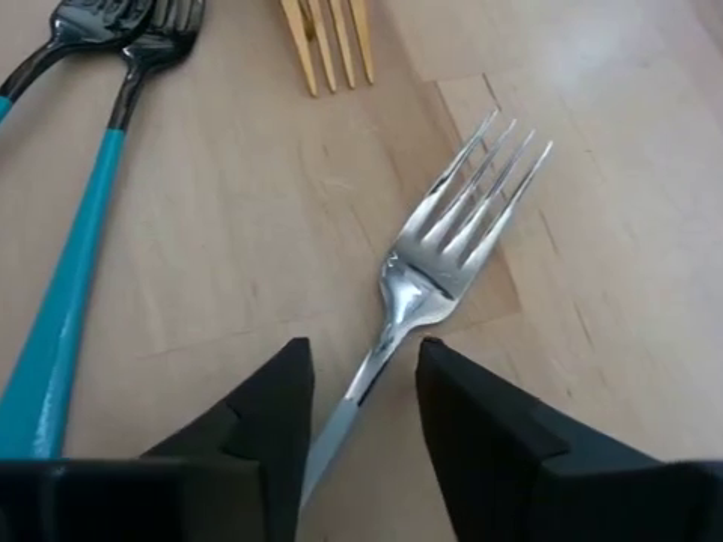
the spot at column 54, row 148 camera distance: 11.3 centimeters
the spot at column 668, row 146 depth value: 15.4 centimeters
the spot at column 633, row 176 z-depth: 14.7 centimeters
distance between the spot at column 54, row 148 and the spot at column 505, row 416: 11.6 centimeters
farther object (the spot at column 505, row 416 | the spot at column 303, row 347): the spot at column 303, row 347
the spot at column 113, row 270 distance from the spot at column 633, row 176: 14.3 centimeters
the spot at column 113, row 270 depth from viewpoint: 10.6 centimeters
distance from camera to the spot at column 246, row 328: 10.9 centimeters
